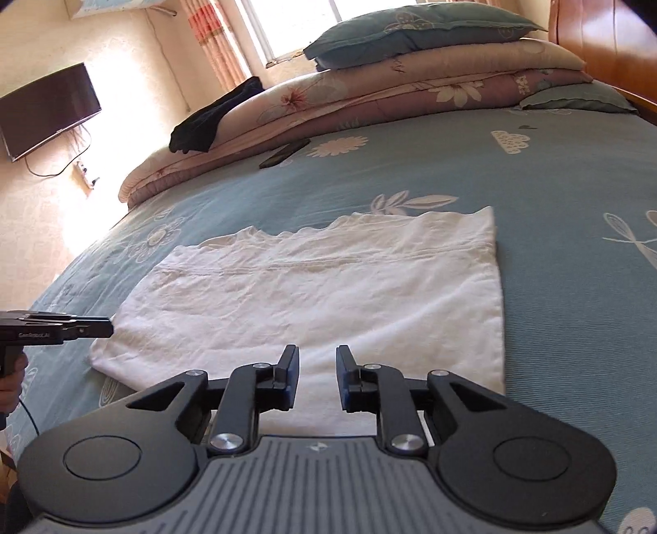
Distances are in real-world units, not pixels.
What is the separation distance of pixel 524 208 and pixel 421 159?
232 millimetres

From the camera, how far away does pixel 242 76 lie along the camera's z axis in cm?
204.9

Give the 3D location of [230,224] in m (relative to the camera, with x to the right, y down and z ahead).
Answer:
(-0.153, -0.100, 0.510)

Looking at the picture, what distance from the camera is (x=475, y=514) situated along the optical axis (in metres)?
0.035

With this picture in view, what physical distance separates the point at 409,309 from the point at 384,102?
740mm

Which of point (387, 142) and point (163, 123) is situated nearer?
point (387, 142)

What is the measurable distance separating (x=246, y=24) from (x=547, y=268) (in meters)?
2.819

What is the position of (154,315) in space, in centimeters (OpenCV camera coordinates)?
(-21.1, 4.3, 35.3)

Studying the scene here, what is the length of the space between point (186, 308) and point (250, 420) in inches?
12.42

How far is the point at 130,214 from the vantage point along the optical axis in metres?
1.114

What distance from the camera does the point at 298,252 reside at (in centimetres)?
35.5

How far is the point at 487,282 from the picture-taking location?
0.690 feet

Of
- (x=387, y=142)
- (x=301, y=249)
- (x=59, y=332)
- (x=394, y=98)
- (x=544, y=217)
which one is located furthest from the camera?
(x=394, y=98)

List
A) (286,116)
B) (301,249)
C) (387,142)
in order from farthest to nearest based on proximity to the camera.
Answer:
(286,116) > (387,142) > (301,249)

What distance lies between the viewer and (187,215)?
666 millimetres

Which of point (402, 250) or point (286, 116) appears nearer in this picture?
point (402, 250)

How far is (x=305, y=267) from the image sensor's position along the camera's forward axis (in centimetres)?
32.8

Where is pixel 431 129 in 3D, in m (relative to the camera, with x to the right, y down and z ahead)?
(0.252, -0.342, 0.589)

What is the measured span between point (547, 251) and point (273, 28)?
2750 mm

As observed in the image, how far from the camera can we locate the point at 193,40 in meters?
1.901

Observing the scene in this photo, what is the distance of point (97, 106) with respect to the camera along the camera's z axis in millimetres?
1331

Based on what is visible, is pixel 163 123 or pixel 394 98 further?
pixel 163 123

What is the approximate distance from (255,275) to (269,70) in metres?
2.508
